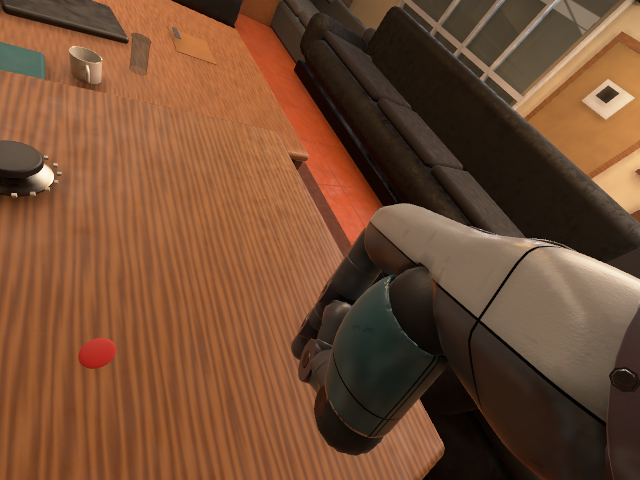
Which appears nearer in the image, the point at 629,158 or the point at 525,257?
the point at 525,257

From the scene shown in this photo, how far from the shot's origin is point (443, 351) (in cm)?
9.1

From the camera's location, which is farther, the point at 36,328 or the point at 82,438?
the point at 36,328

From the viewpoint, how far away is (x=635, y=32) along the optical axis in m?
2.89

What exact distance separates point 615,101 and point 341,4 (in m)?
3.64

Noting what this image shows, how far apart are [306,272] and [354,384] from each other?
56.3 cm

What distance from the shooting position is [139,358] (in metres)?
0.40

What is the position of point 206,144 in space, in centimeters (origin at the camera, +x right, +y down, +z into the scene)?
(-29.7, -25.0, 74.5)

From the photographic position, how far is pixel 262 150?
86.1 centimetres

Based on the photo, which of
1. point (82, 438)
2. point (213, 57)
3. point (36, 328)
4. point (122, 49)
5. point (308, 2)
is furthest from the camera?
point (308, 2)

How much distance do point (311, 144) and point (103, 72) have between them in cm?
178.8

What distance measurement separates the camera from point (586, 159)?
3200 mm

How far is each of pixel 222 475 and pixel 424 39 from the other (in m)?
3.98

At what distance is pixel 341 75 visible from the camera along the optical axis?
304.4 centimetres

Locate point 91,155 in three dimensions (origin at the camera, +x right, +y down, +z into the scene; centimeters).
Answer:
(-44.3, -16.4, 55.2)

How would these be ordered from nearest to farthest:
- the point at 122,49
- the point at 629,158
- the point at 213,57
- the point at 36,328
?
1. the point at 36,328
2. the point at 122,49
3. the point at 213,57
4. the point at 629,158

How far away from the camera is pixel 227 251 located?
583 millimetres

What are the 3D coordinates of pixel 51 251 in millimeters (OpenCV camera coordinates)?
(-399, 17, 424)

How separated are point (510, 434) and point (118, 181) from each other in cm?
66.8

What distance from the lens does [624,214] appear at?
6.966ft

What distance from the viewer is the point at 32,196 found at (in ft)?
1.49

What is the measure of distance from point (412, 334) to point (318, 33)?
4.02m

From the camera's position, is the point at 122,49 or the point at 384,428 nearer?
the point at 384,428
